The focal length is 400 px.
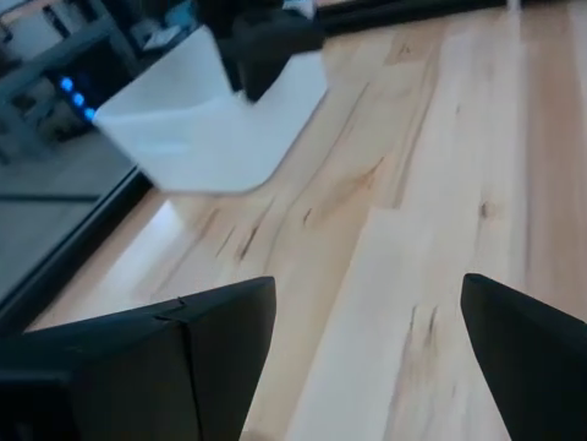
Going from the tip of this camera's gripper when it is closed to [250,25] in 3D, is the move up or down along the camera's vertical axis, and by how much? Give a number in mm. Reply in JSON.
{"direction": "up", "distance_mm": 143}

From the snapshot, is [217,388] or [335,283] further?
[335,283]

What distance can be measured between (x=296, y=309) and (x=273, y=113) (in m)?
0.170

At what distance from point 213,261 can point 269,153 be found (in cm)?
10.1

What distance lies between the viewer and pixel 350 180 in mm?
294

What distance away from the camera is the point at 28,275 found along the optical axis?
32.1cm

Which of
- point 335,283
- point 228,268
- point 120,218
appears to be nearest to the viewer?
point 335,283

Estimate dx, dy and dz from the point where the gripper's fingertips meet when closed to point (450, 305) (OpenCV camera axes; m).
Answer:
(0.059, 0.023, 0.086)

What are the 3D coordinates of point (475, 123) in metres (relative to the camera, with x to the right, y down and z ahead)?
(0.139, -0.074, 0.291)

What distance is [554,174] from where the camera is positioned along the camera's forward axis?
22.8cm

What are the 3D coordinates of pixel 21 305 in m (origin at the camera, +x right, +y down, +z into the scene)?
(-0.197, 0.062, 0.306)

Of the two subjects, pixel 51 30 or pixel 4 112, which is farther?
pixel 51 30

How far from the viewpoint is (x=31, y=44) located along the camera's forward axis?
9.681 ft

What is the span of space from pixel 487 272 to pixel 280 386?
0.121 meters

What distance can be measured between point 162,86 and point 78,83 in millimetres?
2899

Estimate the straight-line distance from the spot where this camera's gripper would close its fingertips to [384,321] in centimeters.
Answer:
10.2

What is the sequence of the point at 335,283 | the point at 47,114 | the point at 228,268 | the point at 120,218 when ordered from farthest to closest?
1. the point at 47,114
2. the point at 120,218
3. the point at 228,268
4. the point at 335,283

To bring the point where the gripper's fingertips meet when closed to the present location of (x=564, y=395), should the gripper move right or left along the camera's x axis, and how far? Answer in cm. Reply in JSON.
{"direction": "right", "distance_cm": 2.5}

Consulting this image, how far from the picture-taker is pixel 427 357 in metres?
0.179

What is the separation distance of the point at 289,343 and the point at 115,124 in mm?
223

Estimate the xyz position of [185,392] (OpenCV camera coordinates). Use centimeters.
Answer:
(-1.6, 2.6, 6.1)

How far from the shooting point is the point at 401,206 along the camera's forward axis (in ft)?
0.838

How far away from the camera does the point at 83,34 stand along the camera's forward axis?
9.726 ft

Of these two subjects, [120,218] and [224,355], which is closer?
[224,355]

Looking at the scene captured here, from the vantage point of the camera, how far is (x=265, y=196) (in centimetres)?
31.7

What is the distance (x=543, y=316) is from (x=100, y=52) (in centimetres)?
339.6

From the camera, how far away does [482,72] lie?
0.337 m
